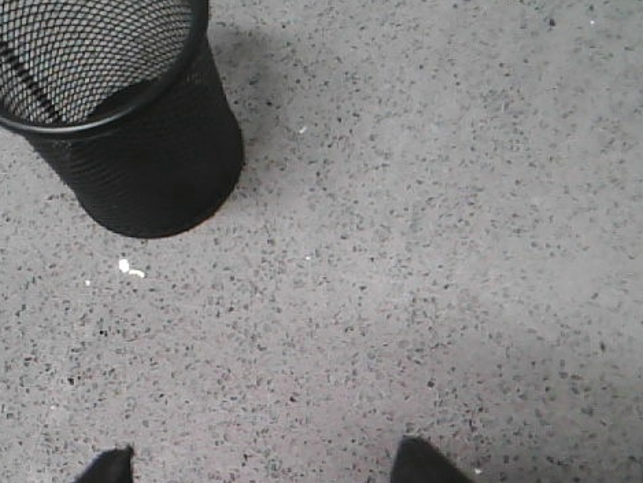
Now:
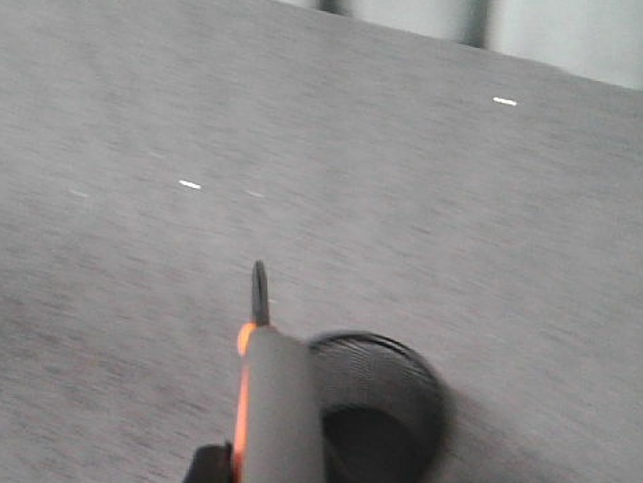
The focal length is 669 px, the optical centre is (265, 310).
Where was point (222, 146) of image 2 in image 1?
out of view
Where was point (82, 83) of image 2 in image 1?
out of view
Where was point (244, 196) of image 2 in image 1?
out of view
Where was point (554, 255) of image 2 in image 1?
out of view
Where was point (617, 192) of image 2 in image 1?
out of view
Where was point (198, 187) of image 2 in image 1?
out of view
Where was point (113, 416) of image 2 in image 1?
out of view
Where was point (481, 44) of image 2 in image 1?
out of view
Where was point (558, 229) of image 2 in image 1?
out of view
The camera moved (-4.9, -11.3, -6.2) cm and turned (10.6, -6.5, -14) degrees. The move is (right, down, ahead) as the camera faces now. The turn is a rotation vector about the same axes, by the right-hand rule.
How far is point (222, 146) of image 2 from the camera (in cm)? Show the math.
In image 1: out of view, so can't triangulate
Estimated depth ≈ 53.2 cm
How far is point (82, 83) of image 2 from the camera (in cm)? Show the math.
In image 1: out of view, so can't triangulate
Estimated depth ≈ 59.3 cm
